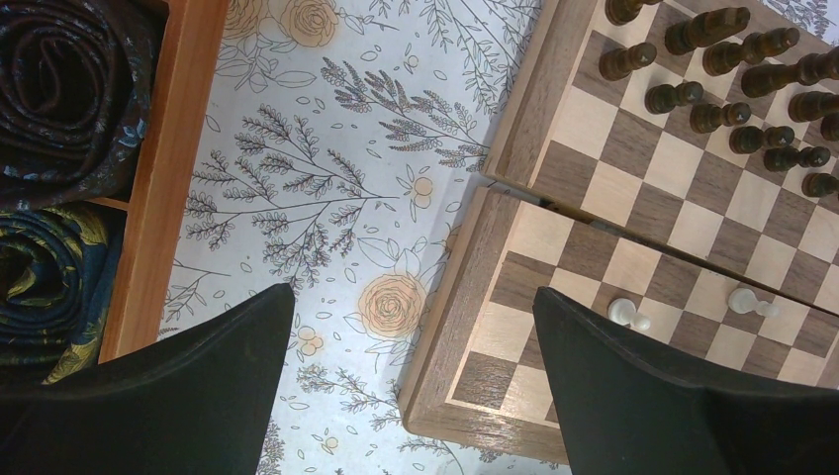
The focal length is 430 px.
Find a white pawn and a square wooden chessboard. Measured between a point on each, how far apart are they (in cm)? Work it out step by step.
White pawn: at (744, 302), depth ~ 25.9 cm
Square wooden chessboard: at (476, 400), depth ~ 24.2 cm
Gap across the image ~ 17.6 cm
Depth gap = 25.9 - 24.2 = 1.7 cm
Distance = sqrt(gap across the image**2 + depth gap**2) = sqrt(17.6**2 + 1.7**2) = 17.7 cm
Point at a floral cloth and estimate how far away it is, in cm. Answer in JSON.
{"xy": [362, 86], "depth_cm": 22.7}
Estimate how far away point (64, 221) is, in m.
0.17
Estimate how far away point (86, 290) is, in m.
0.17
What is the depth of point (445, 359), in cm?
23.4
